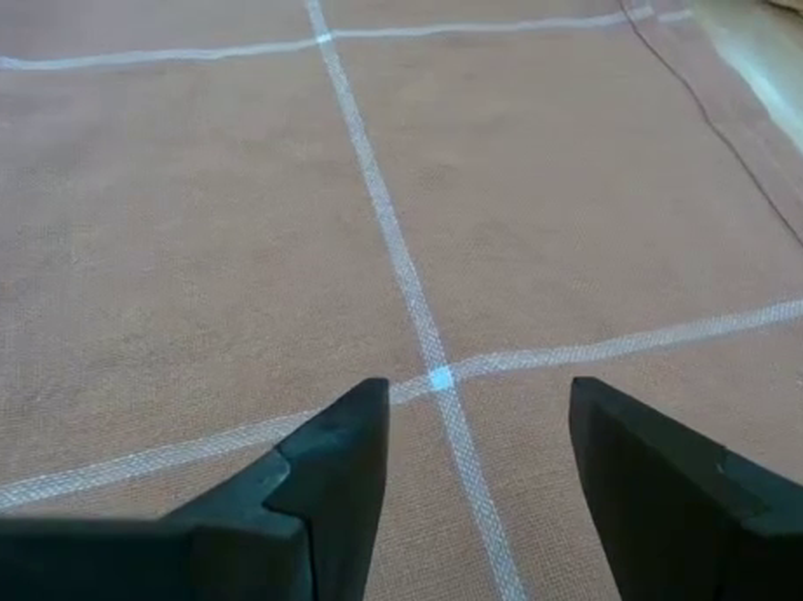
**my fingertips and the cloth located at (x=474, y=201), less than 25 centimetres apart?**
yes

